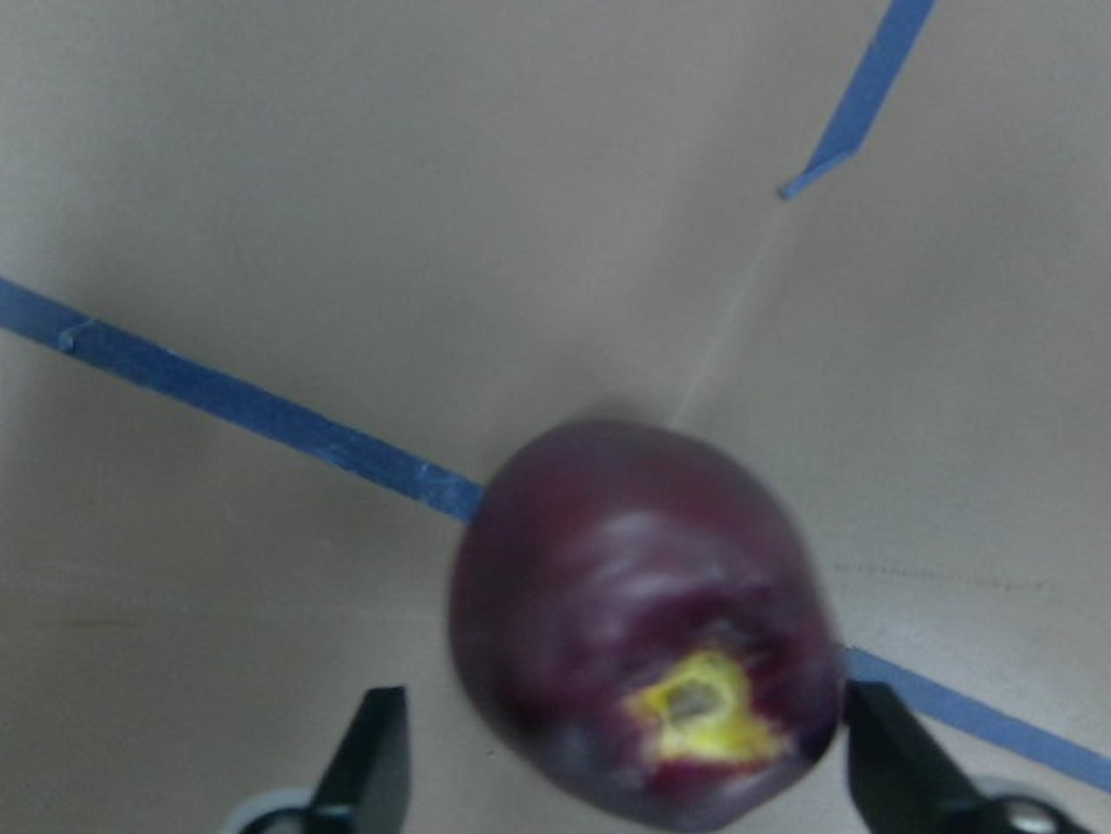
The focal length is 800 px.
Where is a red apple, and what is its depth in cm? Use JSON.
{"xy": [643, 635], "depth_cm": 13.5}
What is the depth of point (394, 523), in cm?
19.3
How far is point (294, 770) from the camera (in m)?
0.200
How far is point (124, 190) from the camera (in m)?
0.171
